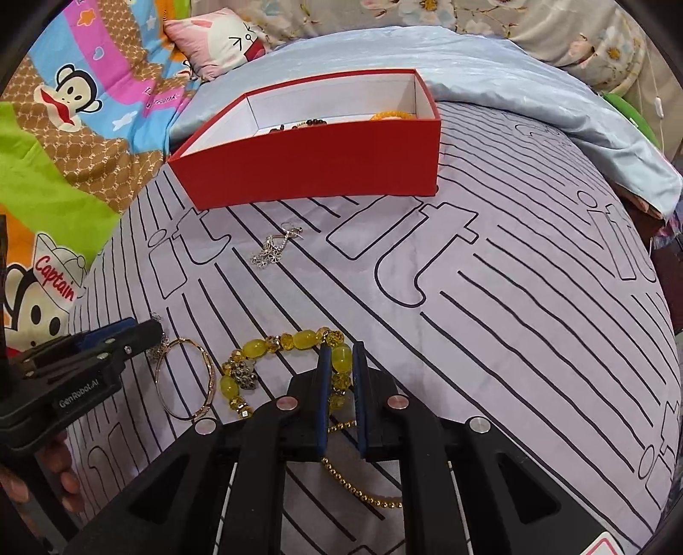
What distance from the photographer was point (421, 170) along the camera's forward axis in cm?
17.2

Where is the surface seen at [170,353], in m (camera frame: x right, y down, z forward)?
(-0.125, 0.048, 0.158)

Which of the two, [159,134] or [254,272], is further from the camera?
[159,134]

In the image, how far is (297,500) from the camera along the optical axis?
0.101 meters

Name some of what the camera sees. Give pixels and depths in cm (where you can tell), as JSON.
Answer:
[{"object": "yellow bead bracelet", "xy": [278, 346]}, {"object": "orange bracelet", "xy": [392, 115]}, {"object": "thin gold bangle", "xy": [185, 378]}, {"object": "pale blue sheet", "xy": [491, 80]}, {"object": "gold bead chain", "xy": [361, 494]}, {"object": "red box", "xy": [315, 170], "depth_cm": 18.5}]

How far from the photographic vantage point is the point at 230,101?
349mm

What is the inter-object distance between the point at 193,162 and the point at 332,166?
121mm

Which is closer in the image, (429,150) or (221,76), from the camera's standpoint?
(429,150)

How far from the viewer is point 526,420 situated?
0.330 ft

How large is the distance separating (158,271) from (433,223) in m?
0.238

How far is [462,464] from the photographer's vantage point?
5.6cm

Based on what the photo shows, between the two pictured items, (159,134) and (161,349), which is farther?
(159,134)

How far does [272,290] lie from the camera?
170 mm

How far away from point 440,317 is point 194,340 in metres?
0.160

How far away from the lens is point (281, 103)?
288 mm

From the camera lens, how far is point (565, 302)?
12.6 centimetres

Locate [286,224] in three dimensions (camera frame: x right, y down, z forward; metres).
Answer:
(-0.044, -0.048, 0.198)

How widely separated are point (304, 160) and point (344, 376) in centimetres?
14.9
